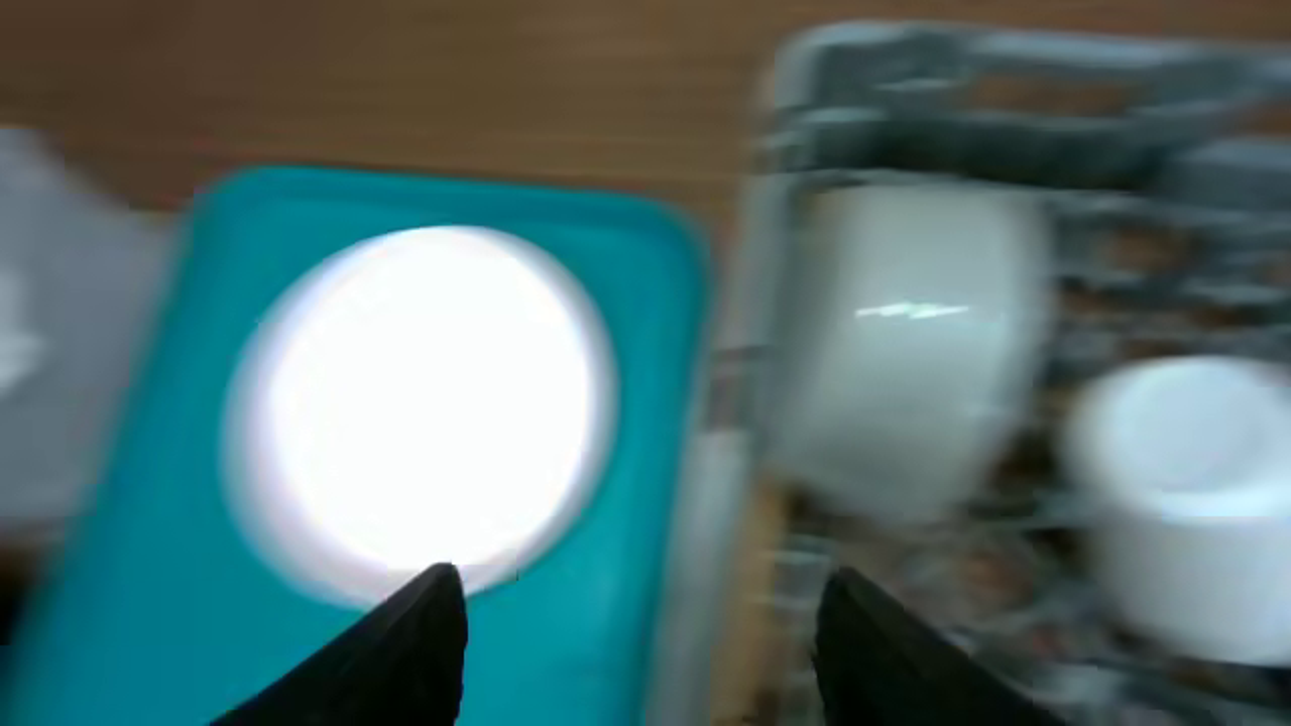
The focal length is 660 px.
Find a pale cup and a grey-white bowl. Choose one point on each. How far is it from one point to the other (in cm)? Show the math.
Pale cup: pixel (1193, 495), depth ≈ 17.9 cm
Grey-white bowl: pixel (910, 353), depth ≈ 17.1 cm
Gap across the image ≈ 9.0 cm
Depth gap = 17.9 - 17.1 = 0.8 cm
Straight-line distance = sqrt(gap across the image^2 + depth gap^2) = sqrt(9.0^2 + 0.8^2) = 9.0 cm
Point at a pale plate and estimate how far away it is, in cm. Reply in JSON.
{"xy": [422, 412], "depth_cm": 33.0}
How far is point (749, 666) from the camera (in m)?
0.263
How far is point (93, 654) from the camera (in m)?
0.329
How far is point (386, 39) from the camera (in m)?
0.414
